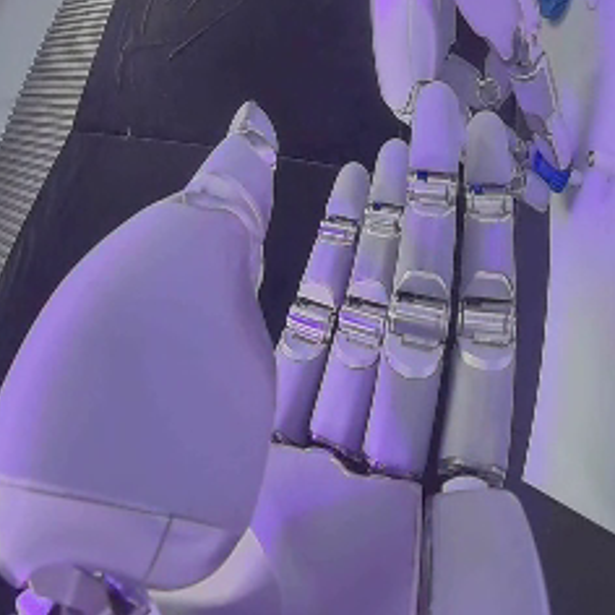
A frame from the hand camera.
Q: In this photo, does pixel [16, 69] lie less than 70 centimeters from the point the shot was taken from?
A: No
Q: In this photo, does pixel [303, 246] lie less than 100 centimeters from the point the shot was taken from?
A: Yes
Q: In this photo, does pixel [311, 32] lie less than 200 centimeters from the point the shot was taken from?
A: Yes
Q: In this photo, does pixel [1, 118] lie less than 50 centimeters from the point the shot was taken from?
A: No
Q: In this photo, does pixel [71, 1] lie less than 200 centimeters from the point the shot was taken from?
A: Yes
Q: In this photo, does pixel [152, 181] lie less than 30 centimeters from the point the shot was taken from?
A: No
